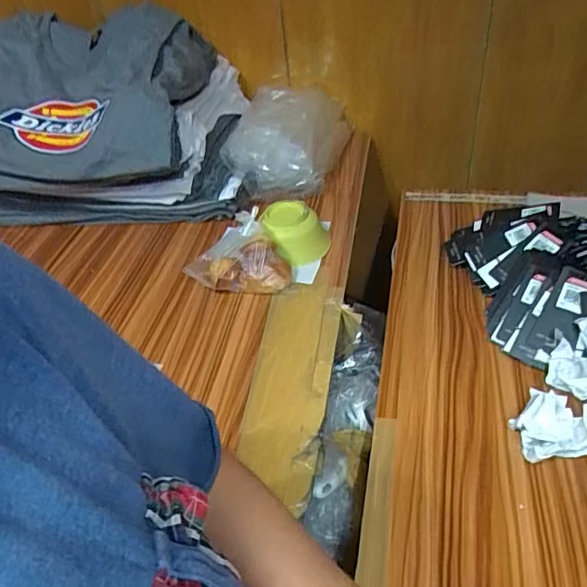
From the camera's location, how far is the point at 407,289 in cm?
81.6

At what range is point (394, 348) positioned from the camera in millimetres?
730

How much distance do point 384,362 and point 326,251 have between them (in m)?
0.225

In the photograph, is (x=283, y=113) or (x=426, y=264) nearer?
(x=426, y=264)

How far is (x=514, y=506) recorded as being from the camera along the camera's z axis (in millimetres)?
518

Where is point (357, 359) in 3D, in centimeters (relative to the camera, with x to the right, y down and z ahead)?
(9.5, 9.8, 76.9)

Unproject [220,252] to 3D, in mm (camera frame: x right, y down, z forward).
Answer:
(-115, -64, 809)

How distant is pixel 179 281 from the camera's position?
79.0 cm

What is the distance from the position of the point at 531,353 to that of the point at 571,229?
23.4cm

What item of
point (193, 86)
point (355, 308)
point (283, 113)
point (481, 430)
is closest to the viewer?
point (481, 430)

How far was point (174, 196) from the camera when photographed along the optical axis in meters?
0.936

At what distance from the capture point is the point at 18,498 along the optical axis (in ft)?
0.544

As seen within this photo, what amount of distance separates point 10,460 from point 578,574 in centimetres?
50.7

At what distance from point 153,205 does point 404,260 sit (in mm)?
473

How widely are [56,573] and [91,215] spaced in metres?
0.942

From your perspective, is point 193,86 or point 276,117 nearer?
point 193,86

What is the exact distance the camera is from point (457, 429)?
594mm

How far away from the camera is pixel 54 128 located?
3.109 feet

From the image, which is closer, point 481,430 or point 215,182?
point 481,430

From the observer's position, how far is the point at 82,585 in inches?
6.59

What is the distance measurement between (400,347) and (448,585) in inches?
12.26

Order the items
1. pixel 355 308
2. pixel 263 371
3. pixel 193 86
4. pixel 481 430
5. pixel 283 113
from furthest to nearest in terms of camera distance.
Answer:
pixel 283 113
pixel 193 86
pixel 355 308
pixel 263 371
pixel 481 430

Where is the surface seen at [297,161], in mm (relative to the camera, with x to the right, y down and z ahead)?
(7, -239, 939)
